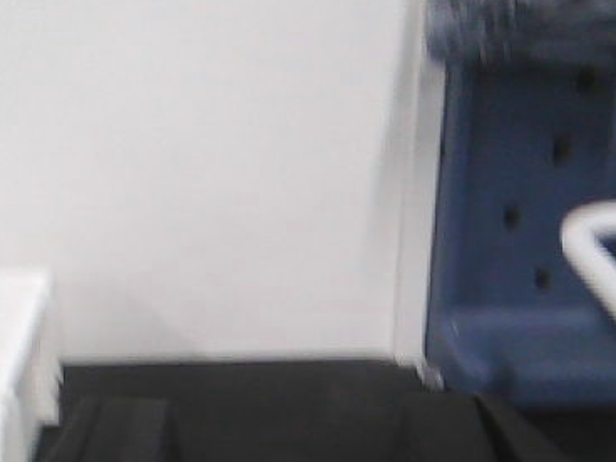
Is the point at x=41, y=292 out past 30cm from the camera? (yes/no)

yes

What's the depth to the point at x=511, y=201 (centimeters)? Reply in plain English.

The camera's distance to the point at x=511, y=201 comes out to 68.0cm.

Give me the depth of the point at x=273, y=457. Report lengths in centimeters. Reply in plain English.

The point at x=273, y=457 sits 68.2cm from the camera.

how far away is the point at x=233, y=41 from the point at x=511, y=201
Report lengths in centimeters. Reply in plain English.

The 3D distance between the point at x=511, y=201 and the point at x=233, y=41 comes to 25.7cm.

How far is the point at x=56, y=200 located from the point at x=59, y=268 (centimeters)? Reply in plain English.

The Euclidean distance from the point at x=56, y=200 to the point at x=59, y=268 measures 6.1cm.

